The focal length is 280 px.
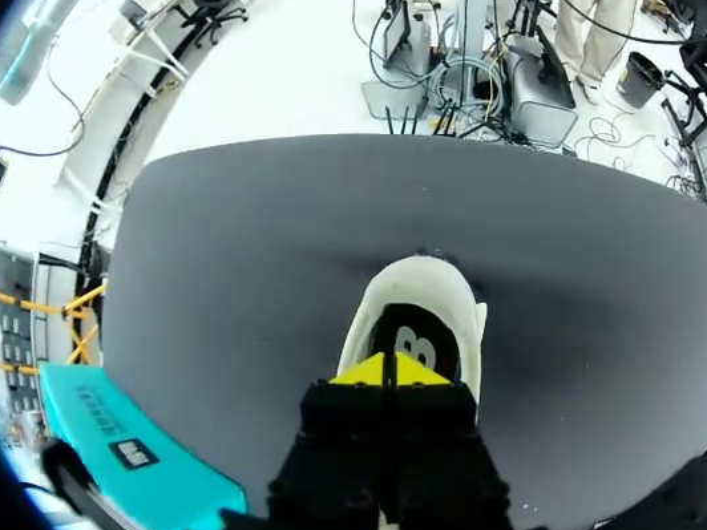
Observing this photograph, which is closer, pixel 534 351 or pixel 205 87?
pixel 534 351

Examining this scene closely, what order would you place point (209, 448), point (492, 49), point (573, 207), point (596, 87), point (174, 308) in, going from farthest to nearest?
point (596, 87)
point (492, 49)
point (174, 308)
point (209, 448)
point (573, 207)

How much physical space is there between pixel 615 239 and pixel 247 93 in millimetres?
1943

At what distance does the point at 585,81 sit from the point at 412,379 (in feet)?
5.46

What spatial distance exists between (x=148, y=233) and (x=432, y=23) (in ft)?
5.05

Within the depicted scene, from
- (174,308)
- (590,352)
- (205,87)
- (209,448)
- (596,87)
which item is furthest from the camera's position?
(205,87)

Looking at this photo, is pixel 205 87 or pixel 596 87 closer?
pixel 596 87

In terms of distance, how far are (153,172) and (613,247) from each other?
648mm

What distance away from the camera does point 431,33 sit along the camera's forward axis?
90.8 cm

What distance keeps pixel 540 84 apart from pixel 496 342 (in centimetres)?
94.3

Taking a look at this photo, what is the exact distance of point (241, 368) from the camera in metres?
0.25

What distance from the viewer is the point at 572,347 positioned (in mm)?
173

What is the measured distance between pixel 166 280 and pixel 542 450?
17.85 inches

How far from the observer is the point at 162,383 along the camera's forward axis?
282mm

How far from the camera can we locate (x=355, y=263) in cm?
24.0

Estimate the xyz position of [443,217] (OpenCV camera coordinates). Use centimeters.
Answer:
(7.6, -4.1, 22.7)

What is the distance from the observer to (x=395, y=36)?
2.408 feet

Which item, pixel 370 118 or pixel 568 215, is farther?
pixel 370 118

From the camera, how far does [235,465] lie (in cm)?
23.3

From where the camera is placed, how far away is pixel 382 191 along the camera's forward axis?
0.25 metres

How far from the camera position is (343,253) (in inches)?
9.66

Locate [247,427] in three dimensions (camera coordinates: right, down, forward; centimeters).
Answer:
(-11.3, 16.5, 23.8)

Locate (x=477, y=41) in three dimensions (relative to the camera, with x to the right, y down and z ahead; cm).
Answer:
(38.5, -74.0, 63.5)
